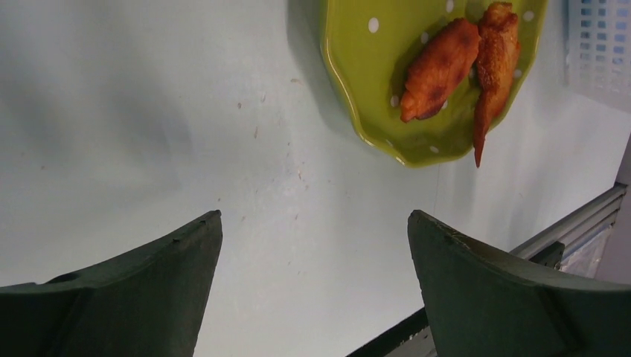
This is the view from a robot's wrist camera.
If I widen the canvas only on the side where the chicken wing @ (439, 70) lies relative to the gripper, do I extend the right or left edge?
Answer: right
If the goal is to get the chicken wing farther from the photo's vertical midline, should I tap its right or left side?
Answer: left
